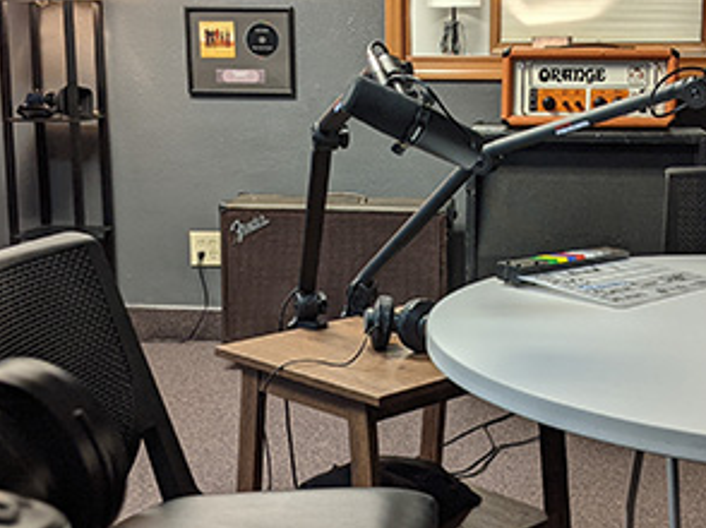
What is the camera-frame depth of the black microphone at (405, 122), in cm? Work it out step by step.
Edge pixels: (345, 93), (481, 155)
Real size across the line of sight ≈ 21.9 cm
Size in the image = √((481 − 345)² + (155 − 93)²) = 149 px
Focal length ≈ 1070 px
Depth = focal length × real size ÷ size in the image = 1070 × 21.9 ÷ 149 = 157.3 cm
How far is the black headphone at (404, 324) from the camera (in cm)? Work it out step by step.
Edge pixels: (363, 313), (430, 313)
Real size across the line of sight ≈ 11.8 cm
Size in the image = 430 − 363 = 67 px
Depth = focal length × real size ÷ size in the image = 1070 × 11.8 ÷ 67 = 188.4 cm
